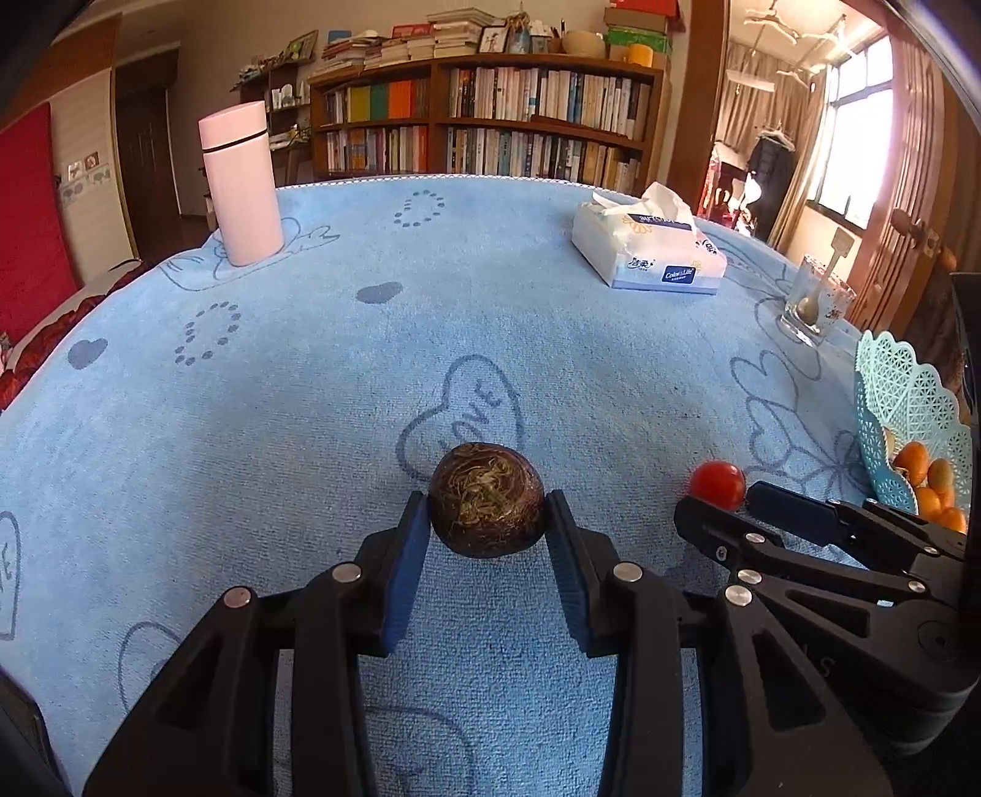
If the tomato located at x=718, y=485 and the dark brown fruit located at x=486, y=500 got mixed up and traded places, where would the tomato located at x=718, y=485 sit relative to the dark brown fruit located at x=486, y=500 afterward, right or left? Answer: left
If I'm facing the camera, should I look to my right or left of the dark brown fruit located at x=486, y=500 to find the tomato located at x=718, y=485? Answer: left
